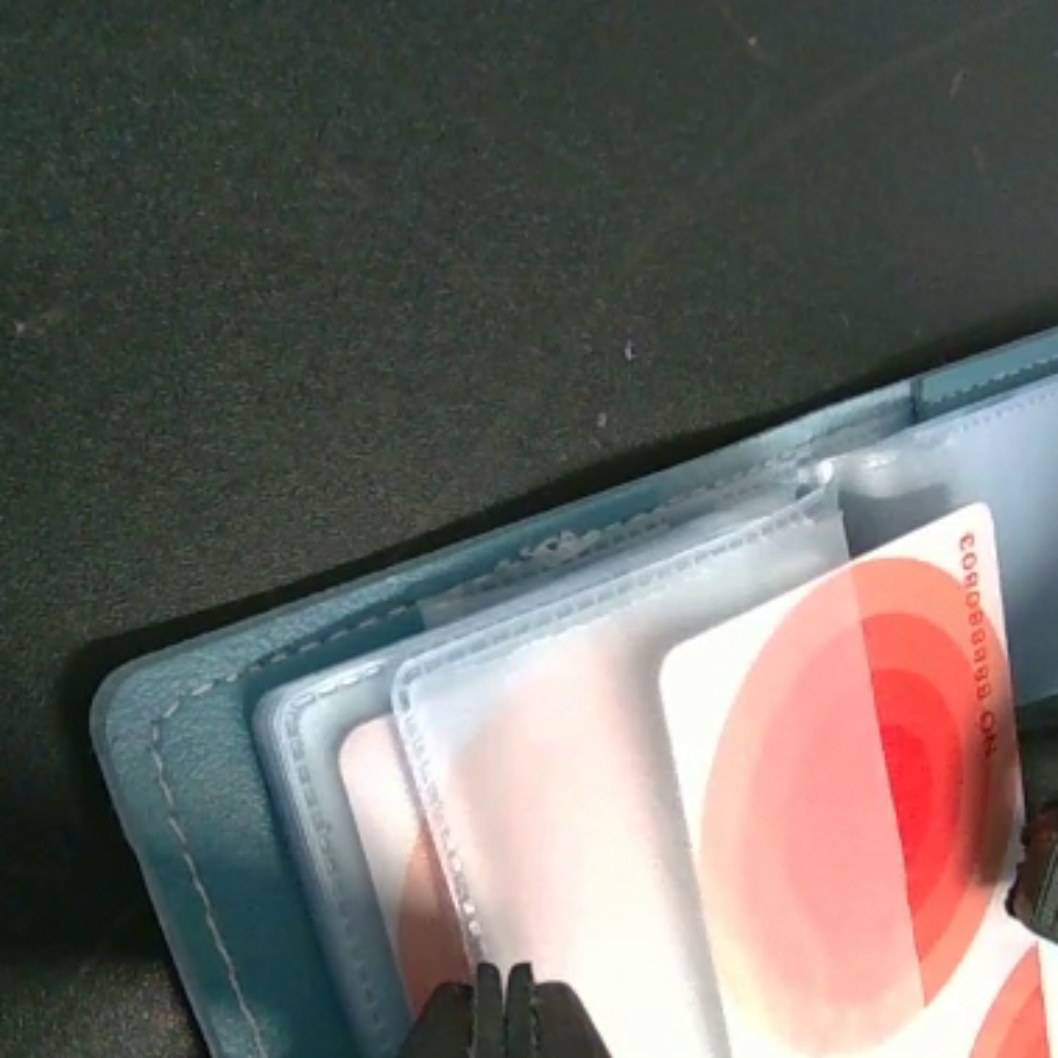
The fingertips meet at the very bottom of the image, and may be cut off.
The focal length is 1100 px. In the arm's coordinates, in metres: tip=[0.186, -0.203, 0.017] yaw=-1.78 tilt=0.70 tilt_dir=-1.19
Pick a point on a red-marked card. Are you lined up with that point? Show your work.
Red-marked card: pixel (844, 713)
Where the gripper would land if lowered vertically: (435, 995)
Gap right in the image ≈ 0.038 m
Gap up in the image ≈ 0.027 m
Image right, in the arm's axes = (cos(yaw), sin(yaw)) = (cos(-1.78), sin(-1.78)) = (-0.208, -0.978)
Image up, in the arm's axes = (-sin(yaw), cos(yaw)) = (0.978, -0.208)
Move = gap right × image right + gap up × image up = 0.038 × (-0.208, -0.978) + 0.027 × (0.978, -0.208) = (0.019, -0.043) m
New position = tip + move = (0.186, -0.203) + (0.019, -0.043) = (0.205, -0.246) m
Distance to move = √(0.019² + (-0.043)²) = 0.047 m
Lined up (within 0.02 m)? 0.047 ≥ 0.02, so no
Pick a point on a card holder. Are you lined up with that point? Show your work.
Card holder: pixel (174, 713)
Where the gripper would land if lowered vertically: (435, 995)
Gap right in the image ≈ -0.026 m
Gap up in the image ≈ 0.029 m
Image right, in the arm's axes = (cos(yaw), sin(yaw)) = (cos(-1.78), sin(-1.78)) = (-0.208, -0.978)
Image up, in the arm's axes = (-sin(yaw), cos(yaw)) = (0.978, -0.208)
Move = gap right × image right + gap up × image up = -0.026 × (-0.208, -0.978) + 0.029 × (0.978, -0.208) = (0.034, 0.019) m
New position = tip + move = (0.186, -0.203) + (0.034, 0.019) = (0.220, -0.184) m
Distance to move = √(0.034² + 0.019²) = 0.039 m
Lined up (within 0.02 m)? 0.039 ≥ 0.02, so no
